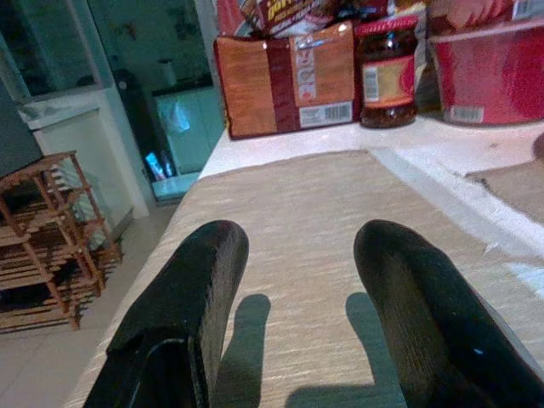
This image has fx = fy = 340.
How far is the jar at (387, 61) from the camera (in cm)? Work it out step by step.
Physical span ≈ 10.8 cm
Opposite edges: (387, 19), (387, 127)
Apparent span = 127 - 19 = 108 px
Depth = focal length · physical span / apparent span = 340 · 10.8 / 108 = 34.0 cm
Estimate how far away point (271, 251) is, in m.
0.196
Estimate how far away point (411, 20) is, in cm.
34.0
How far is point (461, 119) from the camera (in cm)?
33.8
